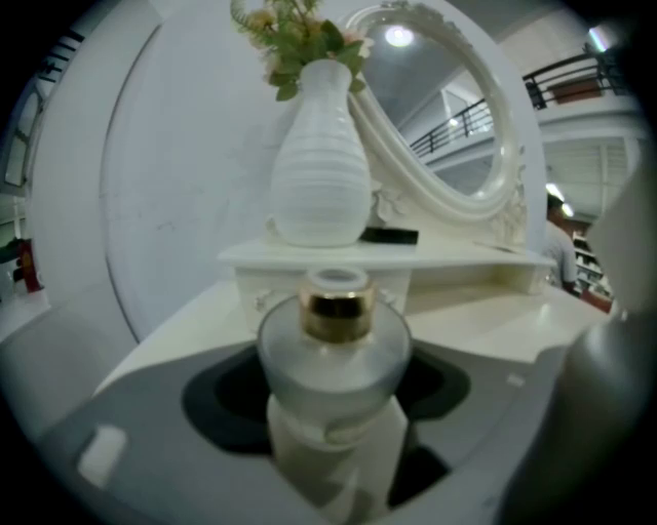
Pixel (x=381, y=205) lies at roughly 23.0 cm from the camera.
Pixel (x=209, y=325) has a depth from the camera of 15.3 cm.
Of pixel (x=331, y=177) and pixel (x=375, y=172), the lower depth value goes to pixel (x=331, y=177).
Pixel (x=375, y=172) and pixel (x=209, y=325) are 31.2 cm apart.
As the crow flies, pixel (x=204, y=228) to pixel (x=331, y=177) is 28.4 cm.
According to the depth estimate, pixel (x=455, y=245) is 25.1 cm from the camera.
